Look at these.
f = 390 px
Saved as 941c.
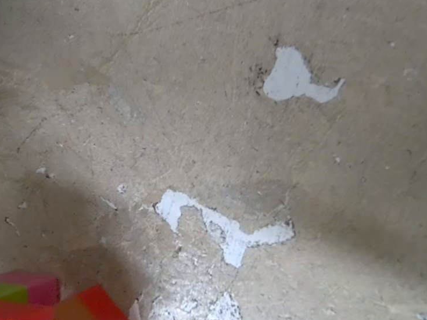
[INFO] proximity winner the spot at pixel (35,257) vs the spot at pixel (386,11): The spot at pixel (386,11).
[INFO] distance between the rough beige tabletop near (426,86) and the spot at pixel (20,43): 7.4 inches.
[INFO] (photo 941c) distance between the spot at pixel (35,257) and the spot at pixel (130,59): 4.2 inches.
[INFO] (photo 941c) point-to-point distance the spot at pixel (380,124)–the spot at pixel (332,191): 1.2 inches.
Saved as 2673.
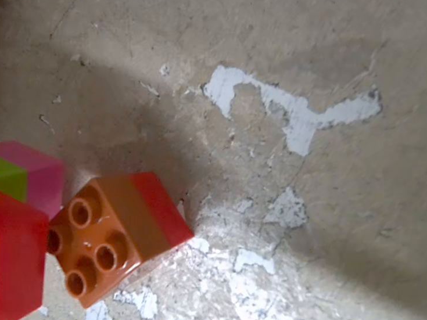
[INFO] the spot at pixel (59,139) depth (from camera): 7.2 inches.
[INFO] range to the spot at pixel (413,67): 5.0 inches.
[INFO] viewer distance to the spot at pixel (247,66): 5.8 inches.
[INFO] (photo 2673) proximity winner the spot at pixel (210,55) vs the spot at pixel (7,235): The spot at pixel (7,235).
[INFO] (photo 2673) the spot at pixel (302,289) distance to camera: 5.6 inches.
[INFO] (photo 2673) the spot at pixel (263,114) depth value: 5.7 inches.
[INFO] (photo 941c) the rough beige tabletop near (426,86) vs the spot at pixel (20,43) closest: The rough beige tabletop near (426,86).
